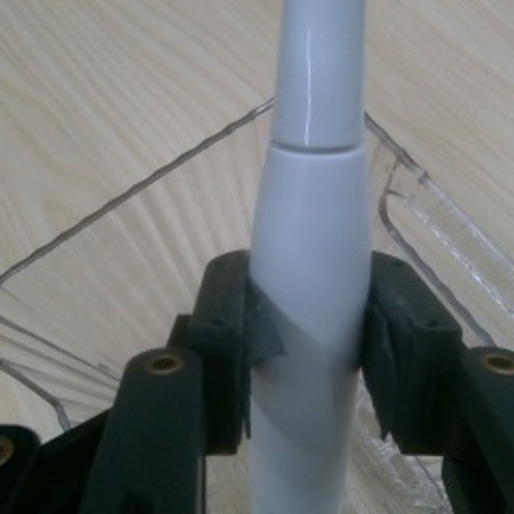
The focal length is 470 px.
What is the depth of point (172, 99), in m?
0.257
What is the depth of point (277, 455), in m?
0.096
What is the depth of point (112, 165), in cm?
24.1
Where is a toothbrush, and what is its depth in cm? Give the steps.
Pixel: (309, 262)
Endpoints: (251, 257), (369, 257)
Apparent size = 369 − 251 = 118 px
Real size ≈ 2.2 cm
Depth = focal length × real size / apparent size = 470 × 2.2 / 118 = 8.8 cm
